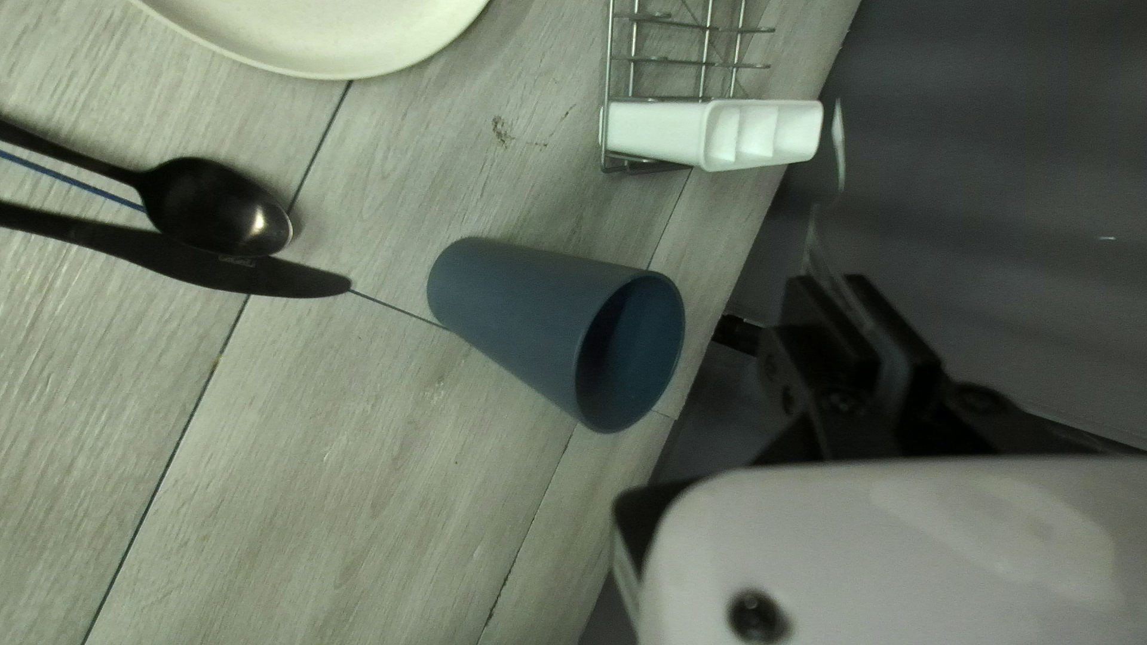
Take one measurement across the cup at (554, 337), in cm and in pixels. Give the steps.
Actual span ≈ 15.6 cm
Endpoints: (432, 312), (676, 362)
Apparent span = √((676 - 432)² + (362 - 312)²) = 249 px
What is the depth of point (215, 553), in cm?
36.3
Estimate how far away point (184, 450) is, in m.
0.33
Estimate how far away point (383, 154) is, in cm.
36.3
